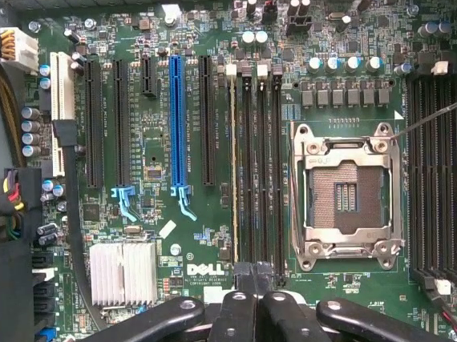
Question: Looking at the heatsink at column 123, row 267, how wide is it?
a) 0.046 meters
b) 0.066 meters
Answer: a

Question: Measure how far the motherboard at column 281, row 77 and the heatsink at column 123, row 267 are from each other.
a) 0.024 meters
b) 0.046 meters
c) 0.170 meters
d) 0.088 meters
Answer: c

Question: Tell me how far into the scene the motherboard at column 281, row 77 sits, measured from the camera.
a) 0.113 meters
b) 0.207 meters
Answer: b

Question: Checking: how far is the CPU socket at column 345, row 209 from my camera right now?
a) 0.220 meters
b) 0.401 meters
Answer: a

